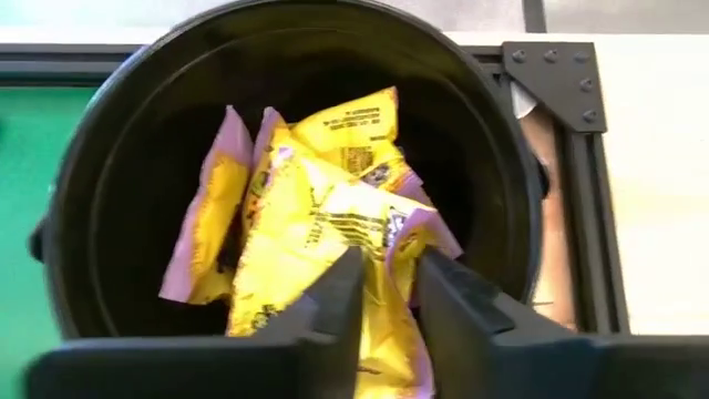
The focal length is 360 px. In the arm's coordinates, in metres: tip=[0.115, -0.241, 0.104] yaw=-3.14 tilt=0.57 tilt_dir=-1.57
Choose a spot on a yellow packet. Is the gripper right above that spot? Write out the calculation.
Yellow packet: pixel (321, 211)
Spot straight below the gripper: (396, 261)
Offset right in the picture ~ -0.023 m
Offset up in the picture ~ 0.016 m
Picture right, in the arm's axes = (cos(yaw), sin(yaw)) = (cos(-3.14), sin(-3.14)) = (-1.000, -0.002)
Picture up, in the arm's axes = (-sin(yaw), cos(yaw)) = (0.002, -1.000)
Move = offset right * picture right + offset up * picture up = -0.023 * (-1.000, -0.002) + 0.016 * (0.002, -1.000) = (0.023, -0.016) m
New position = tip + move = (0.115, -0.241) + (0.023, -0.016) = (0.138, -0.257) m
Length of the move = sqrt(0.023**2 + (-0.016)**2) = 0.028 m
Lined up (within 0.02 m)? 0.028 >= 0.02, so no
